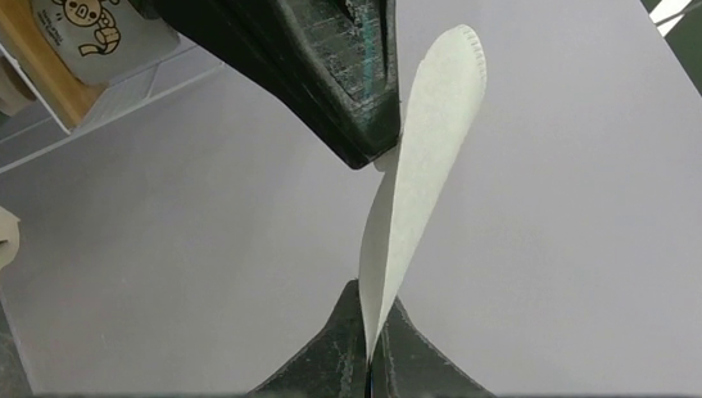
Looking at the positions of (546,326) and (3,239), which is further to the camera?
(546,326)

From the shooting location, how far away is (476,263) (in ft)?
2.23

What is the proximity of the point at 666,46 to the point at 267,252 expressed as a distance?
59.3cm

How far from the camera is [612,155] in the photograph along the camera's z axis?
0.70 metres

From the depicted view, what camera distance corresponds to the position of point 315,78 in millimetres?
132

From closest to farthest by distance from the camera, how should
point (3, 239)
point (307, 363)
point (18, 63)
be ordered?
1. point (307, 363)
2. point (18, 63)
3. point (3, 239)

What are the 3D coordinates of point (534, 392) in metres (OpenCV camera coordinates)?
(0.219, 0.230, 0.637)

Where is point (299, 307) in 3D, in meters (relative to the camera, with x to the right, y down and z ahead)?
(-0.063, 0.136, 0.688)

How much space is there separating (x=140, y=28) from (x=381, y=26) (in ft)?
1.66

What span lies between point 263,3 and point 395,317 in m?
0.08

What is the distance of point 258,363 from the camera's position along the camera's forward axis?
0.66 m

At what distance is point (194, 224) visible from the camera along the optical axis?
2.379ft

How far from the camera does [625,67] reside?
723 millimetres

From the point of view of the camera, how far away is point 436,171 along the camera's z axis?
13.9cm

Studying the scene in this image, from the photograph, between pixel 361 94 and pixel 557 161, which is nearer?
pixel 361 94

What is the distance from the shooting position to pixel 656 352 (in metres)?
0.63

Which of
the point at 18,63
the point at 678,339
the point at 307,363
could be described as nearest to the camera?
the point at 307,363

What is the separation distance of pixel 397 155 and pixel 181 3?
73 mm

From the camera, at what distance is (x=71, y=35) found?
568mm

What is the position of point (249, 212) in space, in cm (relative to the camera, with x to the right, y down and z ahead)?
(-13.0, 1.8, 72.2)

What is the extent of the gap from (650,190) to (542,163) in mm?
138

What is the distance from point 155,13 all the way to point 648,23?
0.75 meters

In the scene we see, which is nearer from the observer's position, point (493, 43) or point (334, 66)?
point (334, 66)
